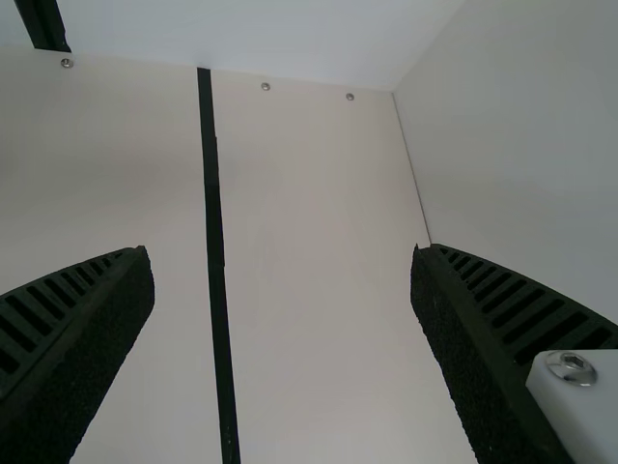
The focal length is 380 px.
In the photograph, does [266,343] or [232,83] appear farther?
[232,83]

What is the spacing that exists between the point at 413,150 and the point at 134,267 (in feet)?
1.829

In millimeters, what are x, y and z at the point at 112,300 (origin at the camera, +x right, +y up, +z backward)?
(-47, -16, -90)

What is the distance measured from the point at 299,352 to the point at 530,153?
338 mm

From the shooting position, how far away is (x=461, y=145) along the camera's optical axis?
0.507 m

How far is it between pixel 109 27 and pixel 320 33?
26.6 cm

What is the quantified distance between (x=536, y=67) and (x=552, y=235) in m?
0.179

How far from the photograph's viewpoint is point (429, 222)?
57.0cm

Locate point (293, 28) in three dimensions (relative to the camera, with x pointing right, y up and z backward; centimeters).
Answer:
(-2.2, 27.0, -50.3)

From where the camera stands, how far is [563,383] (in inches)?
2.30

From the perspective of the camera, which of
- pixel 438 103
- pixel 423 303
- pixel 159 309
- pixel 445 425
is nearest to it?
pixel 423 303

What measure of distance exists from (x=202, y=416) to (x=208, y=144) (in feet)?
1.061

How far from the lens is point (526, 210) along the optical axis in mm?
416

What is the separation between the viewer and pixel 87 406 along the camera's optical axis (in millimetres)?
78

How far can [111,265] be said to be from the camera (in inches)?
3.92

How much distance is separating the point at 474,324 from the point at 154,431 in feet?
1.251

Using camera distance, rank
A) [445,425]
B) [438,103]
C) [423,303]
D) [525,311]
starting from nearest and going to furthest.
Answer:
[525,311]
[423,303]
[445,425]
[438,103]

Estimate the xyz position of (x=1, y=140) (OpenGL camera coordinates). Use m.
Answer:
(-0.341, 0.100, -0.415)

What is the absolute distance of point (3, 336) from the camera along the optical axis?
0.072m

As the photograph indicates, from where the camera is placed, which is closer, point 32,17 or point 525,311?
point 525,311

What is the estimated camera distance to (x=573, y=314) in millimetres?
75

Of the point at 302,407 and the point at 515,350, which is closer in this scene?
the point at 515,350

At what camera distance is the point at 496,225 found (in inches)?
17.87
